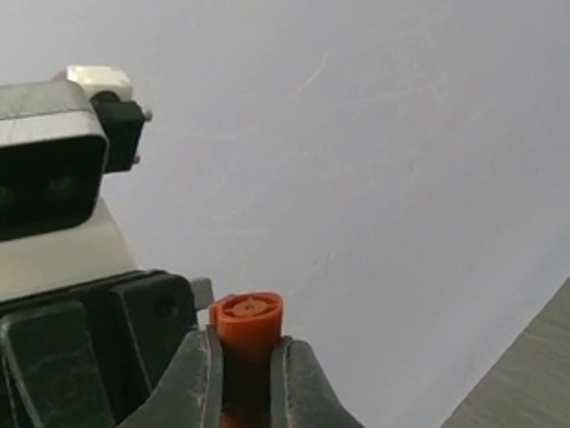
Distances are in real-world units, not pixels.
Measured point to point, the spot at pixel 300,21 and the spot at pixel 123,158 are 21 in apart.
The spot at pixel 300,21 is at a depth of 29 in.
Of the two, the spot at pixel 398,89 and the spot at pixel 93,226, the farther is the spot at pixel 398,89.
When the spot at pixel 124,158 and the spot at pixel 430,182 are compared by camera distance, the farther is the spot at pixel 430,182.
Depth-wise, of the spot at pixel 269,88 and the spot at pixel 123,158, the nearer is the spot at pixel 123,158.
